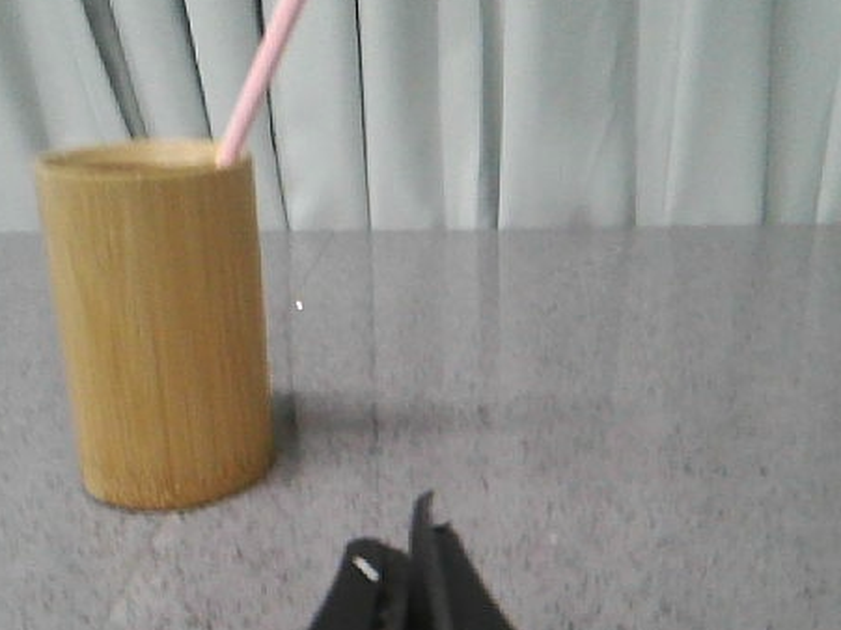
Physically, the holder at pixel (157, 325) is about 0.152 m in length.
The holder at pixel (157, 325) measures 0.077 m across.
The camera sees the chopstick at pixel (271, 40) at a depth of 0.322 m.
